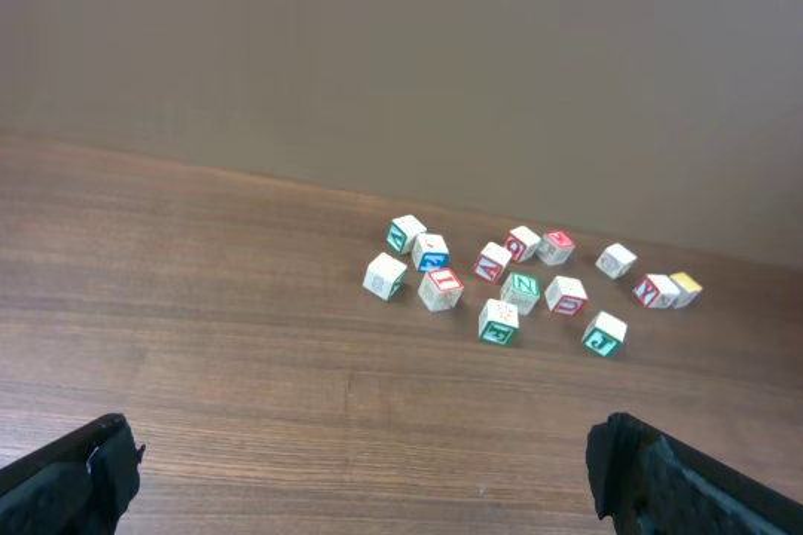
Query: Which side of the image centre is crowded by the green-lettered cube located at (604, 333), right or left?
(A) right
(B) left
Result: A
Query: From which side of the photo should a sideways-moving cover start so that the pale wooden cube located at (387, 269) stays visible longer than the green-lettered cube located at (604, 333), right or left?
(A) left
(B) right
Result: B
